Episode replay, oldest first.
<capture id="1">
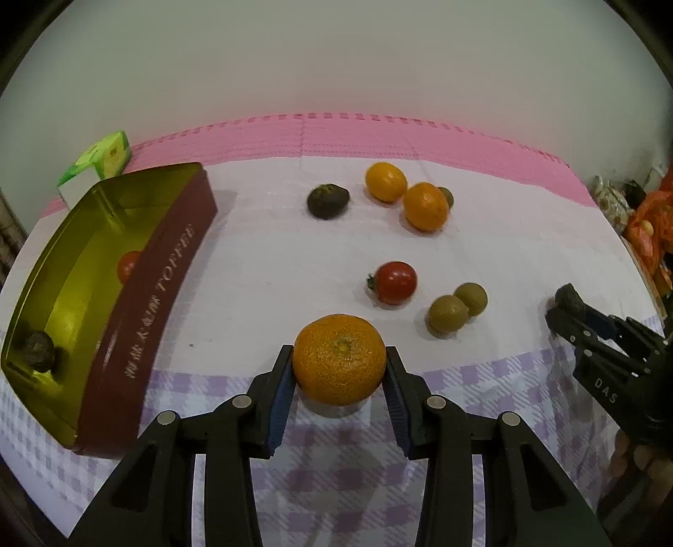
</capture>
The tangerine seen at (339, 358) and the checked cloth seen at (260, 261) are 11.5 cm apart.
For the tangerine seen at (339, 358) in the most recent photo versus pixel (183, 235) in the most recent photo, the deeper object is pixel (183, 235) in the most recent photo.
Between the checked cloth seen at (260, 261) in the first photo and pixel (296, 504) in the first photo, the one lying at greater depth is the checked cloth seen at (260, 261) in the first photo.
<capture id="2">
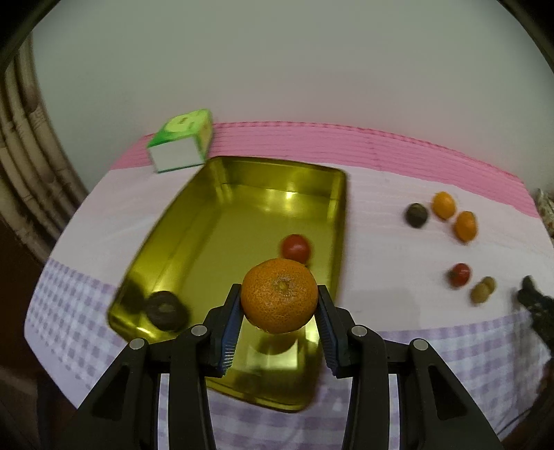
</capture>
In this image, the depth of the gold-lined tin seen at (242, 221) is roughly 24.8 cm.
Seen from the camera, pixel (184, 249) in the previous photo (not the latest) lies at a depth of 17.0 cm.
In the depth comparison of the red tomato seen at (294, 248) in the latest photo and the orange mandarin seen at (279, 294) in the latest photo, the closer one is the orange mandarin.
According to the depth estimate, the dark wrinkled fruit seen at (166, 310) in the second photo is 15.9 cm from the camera.
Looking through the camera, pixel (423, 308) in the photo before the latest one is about 16.8 cm away.
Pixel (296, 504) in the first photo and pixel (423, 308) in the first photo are 14.5 cm apart.
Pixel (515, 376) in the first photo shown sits 13.8 cm from the camera.
